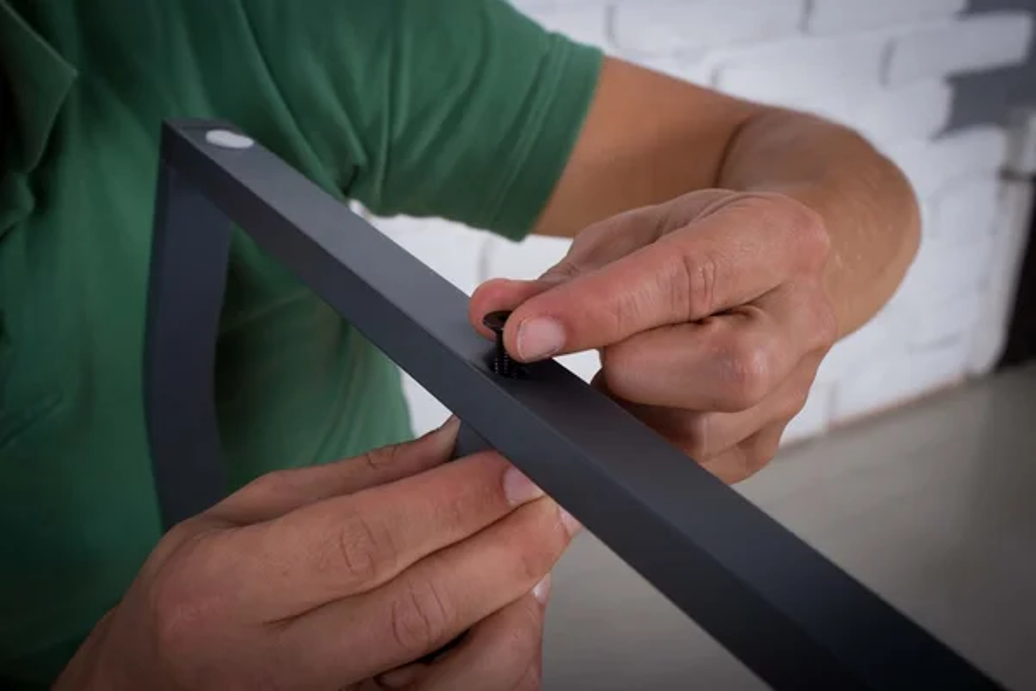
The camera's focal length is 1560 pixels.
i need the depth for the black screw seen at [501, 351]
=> That's 41.7 cm.
